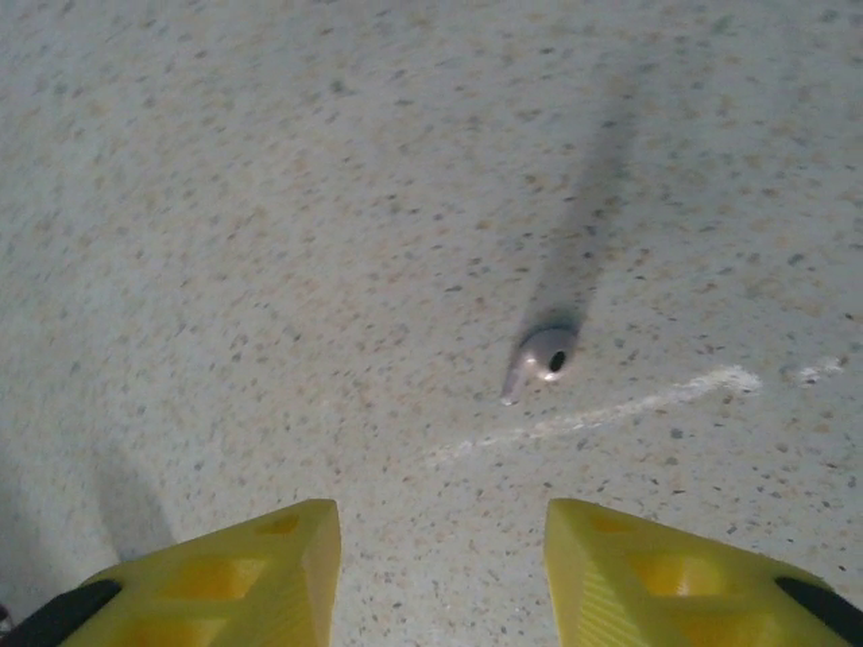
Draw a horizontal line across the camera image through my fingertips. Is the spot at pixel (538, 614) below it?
Yes.
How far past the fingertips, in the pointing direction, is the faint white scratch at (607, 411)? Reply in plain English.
Depth-wise, along the approach, the faint white scratch at (607, 411) lies in front of the fingers by 0.068 m.
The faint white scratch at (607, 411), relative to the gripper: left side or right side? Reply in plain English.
The lateral correction needed for the faint white scratch at (607, 411) is to the right.
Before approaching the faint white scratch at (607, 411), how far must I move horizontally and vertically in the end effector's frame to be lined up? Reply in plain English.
In the gripper's frame, pointing the fingers straight at the faint white scratch at (607, 411) calls for a shift of 0.052 m right and 0.024 m down.
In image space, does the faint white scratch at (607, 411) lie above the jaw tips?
Yes.
